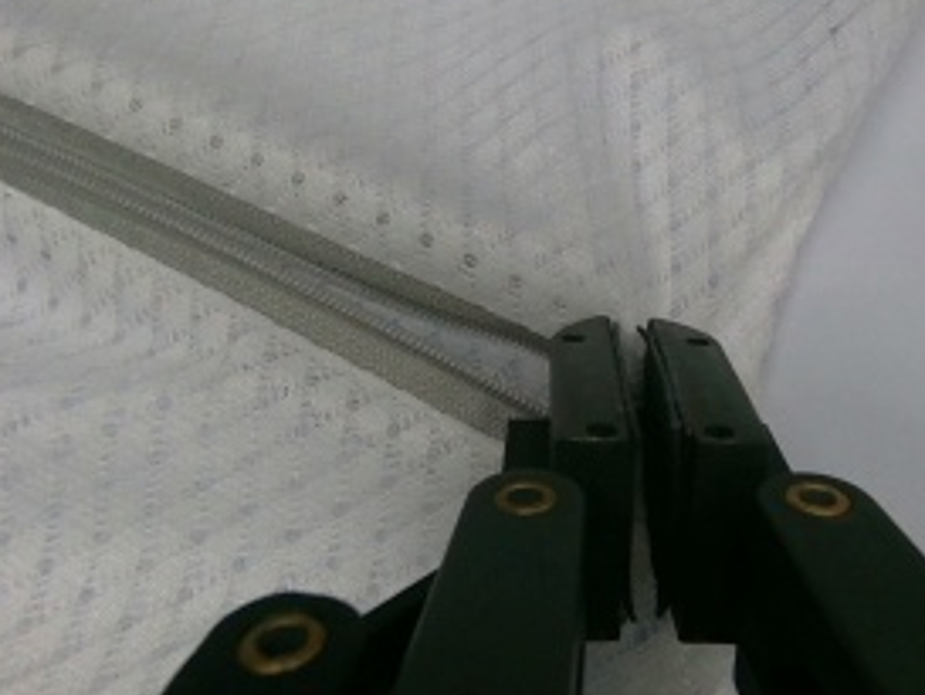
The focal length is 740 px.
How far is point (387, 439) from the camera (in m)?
0.123
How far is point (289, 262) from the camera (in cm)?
13.1
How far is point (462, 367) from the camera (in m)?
0.124
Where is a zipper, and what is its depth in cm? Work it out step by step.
Location: (428, 340)
Endpoints: (173, 268), (212, 189)
Span in the image = sqrt((212 - 173)^2 + (268 - 189)^2) = 88 px
Real span ≈ 1.6 cm
Depth = focal length * real span / span in the image = 740 * 1.6 / 88 = 13.5 cm
